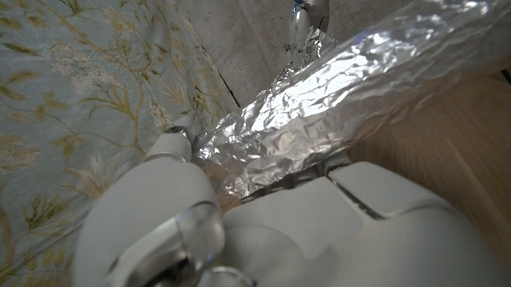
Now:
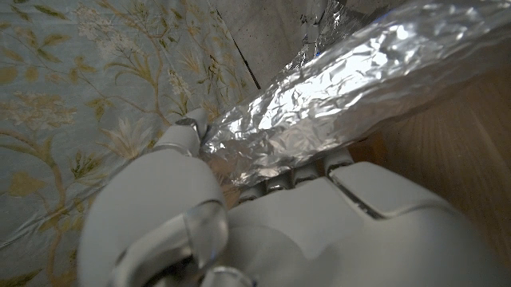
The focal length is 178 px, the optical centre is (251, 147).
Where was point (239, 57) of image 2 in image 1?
[225, 87]
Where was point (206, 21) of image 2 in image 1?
[191, 54]
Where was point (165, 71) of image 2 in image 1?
[146, 103]
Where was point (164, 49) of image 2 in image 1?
[146, 81]
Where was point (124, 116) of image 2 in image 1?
[97, 153]
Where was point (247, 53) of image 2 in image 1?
[232, 83]
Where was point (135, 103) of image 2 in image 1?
[111, 138]
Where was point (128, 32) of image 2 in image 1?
[107, 67]
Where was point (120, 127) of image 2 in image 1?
[91, 165]
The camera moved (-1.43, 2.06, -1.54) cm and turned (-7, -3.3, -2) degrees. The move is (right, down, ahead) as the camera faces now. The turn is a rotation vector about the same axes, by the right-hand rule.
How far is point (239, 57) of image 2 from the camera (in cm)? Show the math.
In image 1: (225, 87)
Lens distortion: small, but non-square pixels can throw off triangulation
Depth by eye ≈ 93.2 cm
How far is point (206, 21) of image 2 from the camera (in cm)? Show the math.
In image 1: (191, 54)
Lens distortion: small, but non-square pixels can throw off triangulation
Depth by eye ≈ 81.7 cm
